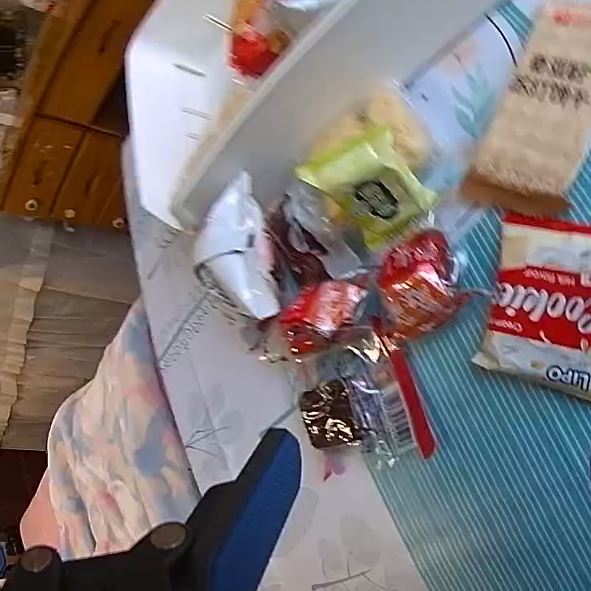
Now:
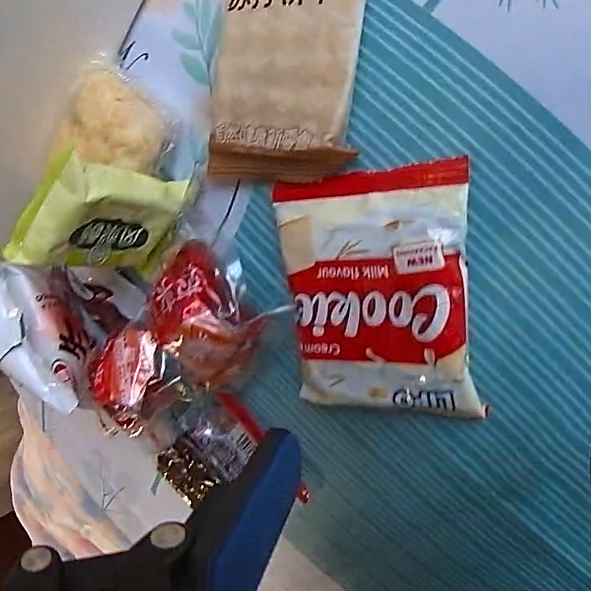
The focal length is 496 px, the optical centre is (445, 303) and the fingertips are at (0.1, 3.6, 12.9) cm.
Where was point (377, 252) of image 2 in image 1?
[570, 268]
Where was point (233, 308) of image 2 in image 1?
[453, 279]
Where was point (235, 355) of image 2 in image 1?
[438, 314]
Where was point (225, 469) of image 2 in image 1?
[364, 417]
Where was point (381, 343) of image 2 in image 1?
[553, 329]
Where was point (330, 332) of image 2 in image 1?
[519, 314]
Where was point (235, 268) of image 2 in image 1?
[461, 255]
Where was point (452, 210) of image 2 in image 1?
out of view
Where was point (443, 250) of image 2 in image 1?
out of view
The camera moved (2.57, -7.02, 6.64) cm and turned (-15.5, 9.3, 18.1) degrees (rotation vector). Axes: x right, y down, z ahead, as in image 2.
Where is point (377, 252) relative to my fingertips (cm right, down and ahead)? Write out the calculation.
Same point in image 1: (570, 268)
Lens distortion: small
Corrected for the turn = (570, 268) rotated by (15.5, -9.3, -18.1) degrees = (454, 105)
Parallax in y = 105 - 252 = -147 px
Pixels from centre = 105 - 303 = -198 px
Depth = (focal length * move down - pixels from centre * move ahead) / parallax = (496 * (-7.02) - (-198) * 6.64) / (-147) = (-3481.92 - (-1314.72)) / (-147) = -2167.2 / (-147) = 14.7 cm
Right of the camera = (x - centre x) * depth / focal length = (377 - 445) * 14.7 / 496 = -2.0 cm
Down from the camera = (y - centre y) * depth / focal length = (252 - 303) * 14.7 / 496 = -1.5 cm
From the fingertips = (right, down, depth) - fingertips = (-2.0, -1.5, 14.7) - (0.1, 3.6, 12.9) = (-2.1, -5.1, 1.8) cm
Between the fingers? no
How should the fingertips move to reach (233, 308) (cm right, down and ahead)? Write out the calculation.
Same point in image 1: (453, 279)
Lens distortion: large, but it has little effect on this depth
Corrected for the turn = (453, 279) rotated by (15.5, -9.3, -18.1) degrees = (341, 152)
Parallax in y = 152 - 308 = -156 px
Pixels from centre = 152 - 303 = -151 px
Depth = (focal length * move down - pixels from centre * move ahead) / parallax = (496 * (-7.02) - (-151) * 6.64) / (-156) = (-3481.92 - (-1002.64)) / (-156) = -2479.28 / (-156) = 15.9 cm
Right of the camera ~ -7.3 cm
Down from the camera ~ 0.2 cm
From the fingertips = (right, down, depth) - fingertips = (-7.3, 0.2, 15.9) - (0.1, 3.6, 12.9) = (-7.4, -3.4, 3.0) cm
Between the fingers? no
